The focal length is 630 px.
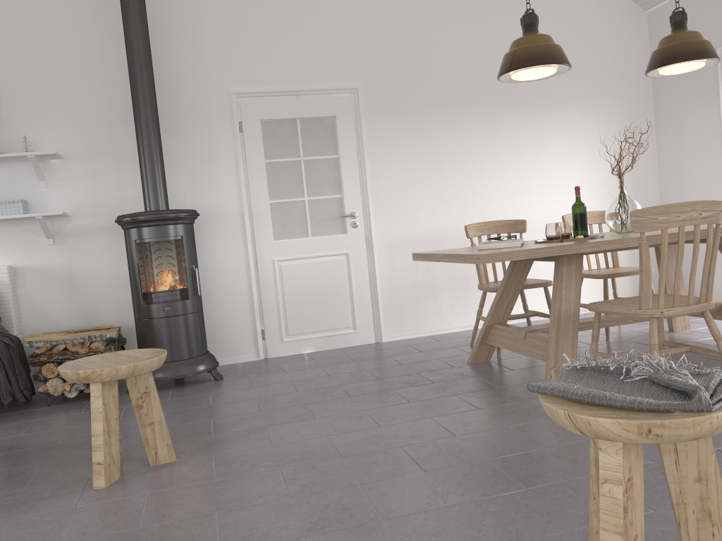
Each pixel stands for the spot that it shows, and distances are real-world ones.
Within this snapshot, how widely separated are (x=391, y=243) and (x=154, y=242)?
6.24 ft

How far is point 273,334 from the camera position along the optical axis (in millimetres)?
4906

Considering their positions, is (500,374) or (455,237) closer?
(500,374)

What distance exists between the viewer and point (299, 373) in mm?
4231

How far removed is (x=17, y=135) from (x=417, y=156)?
117 inches

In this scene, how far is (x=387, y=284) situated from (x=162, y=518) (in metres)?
3.19

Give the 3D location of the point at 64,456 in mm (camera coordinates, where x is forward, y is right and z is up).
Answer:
(2930, -1389, -870)

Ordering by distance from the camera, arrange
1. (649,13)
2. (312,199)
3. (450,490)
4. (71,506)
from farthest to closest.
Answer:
(649,13) → (312,199) → (71,506) → (450,490)

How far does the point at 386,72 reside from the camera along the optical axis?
5.06 metres

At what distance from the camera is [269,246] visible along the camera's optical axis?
4.88 meters

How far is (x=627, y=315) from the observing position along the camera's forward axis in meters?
2.73

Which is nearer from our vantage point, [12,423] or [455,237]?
[12,423]

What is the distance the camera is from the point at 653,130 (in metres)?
5.69

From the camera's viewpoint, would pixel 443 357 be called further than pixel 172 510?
Yes

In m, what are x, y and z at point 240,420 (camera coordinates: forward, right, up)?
(3.24, -0.62, -0.78)

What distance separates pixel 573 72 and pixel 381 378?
337 cm

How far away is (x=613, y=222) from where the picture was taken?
367 centimetres

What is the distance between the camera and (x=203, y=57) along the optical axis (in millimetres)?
4703

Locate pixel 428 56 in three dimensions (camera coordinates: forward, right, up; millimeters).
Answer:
(5138, 553, 1764)

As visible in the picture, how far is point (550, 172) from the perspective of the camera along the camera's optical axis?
5.45 meters

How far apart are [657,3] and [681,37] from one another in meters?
2.14

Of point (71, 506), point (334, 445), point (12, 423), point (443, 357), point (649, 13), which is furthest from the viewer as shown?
point (649, 13)

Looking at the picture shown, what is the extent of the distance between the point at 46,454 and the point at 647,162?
525cm
